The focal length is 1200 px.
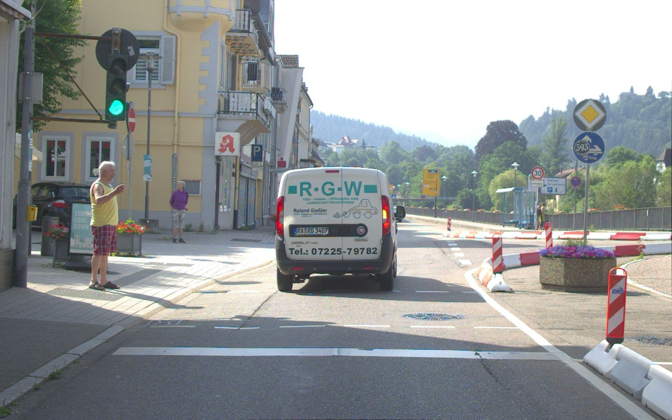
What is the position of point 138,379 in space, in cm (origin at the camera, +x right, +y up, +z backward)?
(-152, -135, -936)

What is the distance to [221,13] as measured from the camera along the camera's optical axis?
41.1 meters

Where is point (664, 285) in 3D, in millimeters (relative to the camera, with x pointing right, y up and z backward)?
(5440, -1305, -19736)

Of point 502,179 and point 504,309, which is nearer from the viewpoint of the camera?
point 504,309

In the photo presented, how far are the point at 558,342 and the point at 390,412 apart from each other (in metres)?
4.31

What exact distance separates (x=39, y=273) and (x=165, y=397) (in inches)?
404

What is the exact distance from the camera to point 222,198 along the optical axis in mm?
41464

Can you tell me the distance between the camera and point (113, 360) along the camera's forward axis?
34.1 feet

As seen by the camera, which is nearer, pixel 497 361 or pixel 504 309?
pixel 497 361

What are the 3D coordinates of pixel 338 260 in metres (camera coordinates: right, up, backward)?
(0.07, -0.78, -17.29)

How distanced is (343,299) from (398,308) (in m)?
1.31

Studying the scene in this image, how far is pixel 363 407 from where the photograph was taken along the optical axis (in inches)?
328

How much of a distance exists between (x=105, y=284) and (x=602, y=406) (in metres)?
9.65

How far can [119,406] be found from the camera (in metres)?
8.25

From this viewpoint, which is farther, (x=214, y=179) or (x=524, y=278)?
(x=214, y=179)

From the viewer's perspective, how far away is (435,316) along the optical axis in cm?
1450

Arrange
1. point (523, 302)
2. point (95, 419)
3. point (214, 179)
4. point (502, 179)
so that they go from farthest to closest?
point (214, 179) → point (502, 179) → point (523, 302) → point (95, 419)

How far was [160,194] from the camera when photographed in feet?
136

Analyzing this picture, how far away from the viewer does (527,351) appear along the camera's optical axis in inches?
444

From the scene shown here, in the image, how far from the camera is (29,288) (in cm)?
1547

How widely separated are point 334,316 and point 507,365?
4.16m

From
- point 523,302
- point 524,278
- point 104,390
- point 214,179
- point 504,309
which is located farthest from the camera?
point 214,179

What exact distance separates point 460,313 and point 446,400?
246 inches
